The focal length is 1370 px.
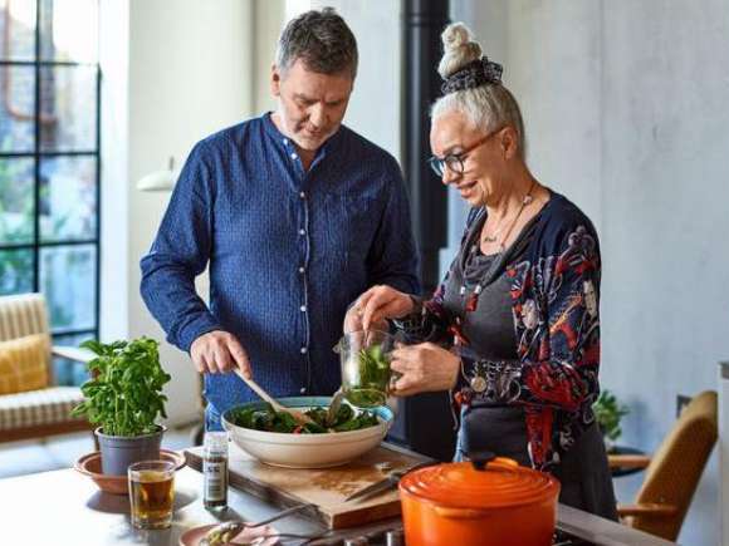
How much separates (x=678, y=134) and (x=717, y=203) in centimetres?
32

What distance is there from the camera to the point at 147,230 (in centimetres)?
742

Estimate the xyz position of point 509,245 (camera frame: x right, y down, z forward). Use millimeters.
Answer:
(279, -53, 2624)

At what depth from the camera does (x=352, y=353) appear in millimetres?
2347

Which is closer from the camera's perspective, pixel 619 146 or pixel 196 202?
pixel 196 202

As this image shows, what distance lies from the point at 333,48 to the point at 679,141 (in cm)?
268

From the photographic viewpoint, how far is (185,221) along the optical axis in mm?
3003

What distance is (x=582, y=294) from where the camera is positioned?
2.44 meters

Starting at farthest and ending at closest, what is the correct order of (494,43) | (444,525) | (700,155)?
(494,43) → (700,155) → (444,525)

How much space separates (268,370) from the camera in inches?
118

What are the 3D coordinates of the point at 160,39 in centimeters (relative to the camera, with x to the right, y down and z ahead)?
(-108, -124, 729)

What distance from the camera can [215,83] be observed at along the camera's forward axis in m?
7.59

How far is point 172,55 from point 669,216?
322cm

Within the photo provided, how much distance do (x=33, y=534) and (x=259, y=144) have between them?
3.71 ft

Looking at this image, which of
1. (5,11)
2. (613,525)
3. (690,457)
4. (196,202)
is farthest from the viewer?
(5,11)

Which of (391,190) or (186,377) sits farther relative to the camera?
(186,377)

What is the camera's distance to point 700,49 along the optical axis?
5.04 m

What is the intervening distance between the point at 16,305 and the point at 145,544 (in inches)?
197

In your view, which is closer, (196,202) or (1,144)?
(196,202)

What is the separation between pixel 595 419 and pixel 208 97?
521 cm

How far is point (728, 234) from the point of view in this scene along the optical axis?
4.99 m

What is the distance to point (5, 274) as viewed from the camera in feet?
24.3

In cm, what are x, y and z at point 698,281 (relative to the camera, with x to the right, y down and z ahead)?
(126, 3, 512)
